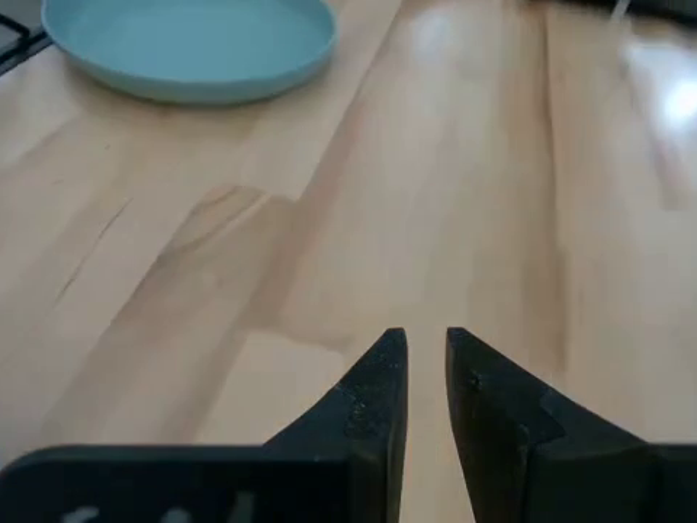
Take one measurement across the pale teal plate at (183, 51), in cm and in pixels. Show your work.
Real size ≈ 15.2 cm
Edge pixels: (66, 52), (330, 52)
Size in pixels = 330 − 66 = 264 px
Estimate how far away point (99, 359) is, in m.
0.173
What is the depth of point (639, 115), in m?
0.362
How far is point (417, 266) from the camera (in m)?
0.227
